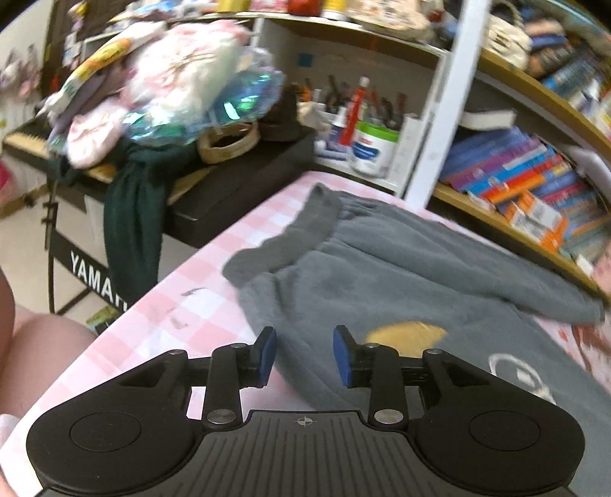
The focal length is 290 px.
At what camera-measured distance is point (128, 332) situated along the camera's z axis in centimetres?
16.2

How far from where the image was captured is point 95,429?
0.147 feet

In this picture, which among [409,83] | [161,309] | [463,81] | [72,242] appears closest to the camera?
[161,309]

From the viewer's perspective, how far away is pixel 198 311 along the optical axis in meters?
0.19

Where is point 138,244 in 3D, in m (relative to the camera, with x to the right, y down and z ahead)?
(-0.191, -0.022, 0.285)

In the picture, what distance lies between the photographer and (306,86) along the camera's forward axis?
2.014 ft

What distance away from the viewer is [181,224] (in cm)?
28.5

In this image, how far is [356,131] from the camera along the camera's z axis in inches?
20.45

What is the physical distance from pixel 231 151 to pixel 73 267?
2.517ft

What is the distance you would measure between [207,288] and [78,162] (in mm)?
237

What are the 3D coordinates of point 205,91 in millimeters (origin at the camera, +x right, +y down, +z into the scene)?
(-118, -202, 275)

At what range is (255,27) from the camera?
1.474 feet

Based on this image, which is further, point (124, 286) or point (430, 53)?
point (430, 53)

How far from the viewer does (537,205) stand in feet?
1.32

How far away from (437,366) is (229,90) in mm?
381

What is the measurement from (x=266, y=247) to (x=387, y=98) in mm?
612

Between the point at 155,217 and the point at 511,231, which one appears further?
the point at 511,231
